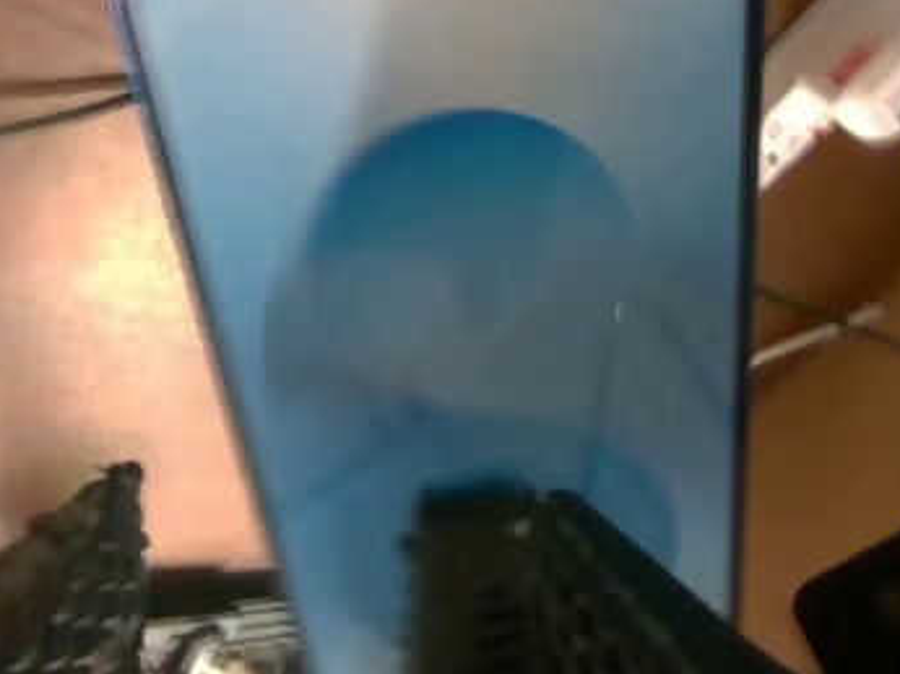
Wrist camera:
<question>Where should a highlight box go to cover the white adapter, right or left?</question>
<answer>right</answer>
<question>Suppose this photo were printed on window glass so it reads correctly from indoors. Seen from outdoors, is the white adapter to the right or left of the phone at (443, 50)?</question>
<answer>left</answer>
